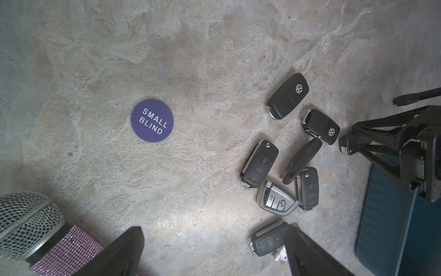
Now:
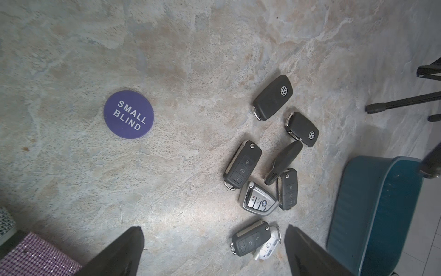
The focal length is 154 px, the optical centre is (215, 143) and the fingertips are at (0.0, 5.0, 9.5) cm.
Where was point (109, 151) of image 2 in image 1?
[136, 154]
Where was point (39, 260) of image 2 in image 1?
[82, 249]
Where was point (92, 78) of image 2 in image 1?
[121, 90]
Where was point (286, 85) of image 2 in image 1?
[301, 83]
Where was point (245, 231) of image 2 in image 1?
[264, 231]
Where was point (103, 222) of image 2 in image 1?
[131, 218]
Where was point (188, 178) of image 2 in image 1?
[206, 178]
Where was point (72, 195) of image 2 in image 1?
[106, 194]
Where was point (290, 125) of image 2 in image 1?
[307, 122]
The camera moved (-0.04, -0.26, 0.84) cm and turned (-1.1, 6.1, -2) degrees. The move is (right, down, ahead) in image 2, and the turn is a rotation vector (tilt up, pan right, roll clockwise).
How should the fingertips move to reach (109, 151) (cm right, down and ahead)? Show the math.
In image 1: (136, 154)
Lens distortion: small
Without the rotation = (136, 154) rotated by (1.1, -6.1, 2) degrees = (114, 148)
Parallax in x = 114 - 109 = 5 px, too small to triangulate
Estimated depth ≈ 16.3 cm
Right of the camera = (x - centre x) · depth / focal length = (109 - 215) · 16.3 / 154 = -11.2 cm
Down from the camera = (y - centre y) · depth / focal length = (151 - 143) · 16.3 / 154 = 0.8 cm
From the fingertips = (right, down, depth) - fingertips = (-11.2, 0.8, 16.3) - (0.0, 5.0, 9.5) = (-11.2, -4.2, 6.8) cm
Between the fingers? no
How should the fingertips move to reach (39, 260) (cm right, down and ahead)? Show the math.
In image 1: (82, 249)
Lens distortion: small
Without the rotation = (82, 249) rotated by (1.1, -6.1, 2) degrees = (48, 250)
Parallax in y = 250 - 260 = -10 px
Pixels from centre = 250 - 143 = 107 px
Depth = (focal length · move down - pixels from centre · move ahead) / parallax = (154 · (-0.26) - 107 · 0.84) / (-10) = (-40.04 - 89.88) / (-10) = -129.92 / (-10) = 13.0 cm
Right of the camera ≈ -14.9 cm
Down from the camera ≈ 9.2 cm
From the fingertips = (right, down, depth) - fingertips = (-14.9, 9.2, 13.0) - (0.0, 5.0, 9.5) = (-14.9, 4.2, 3.5) cm
Between the fingers? no
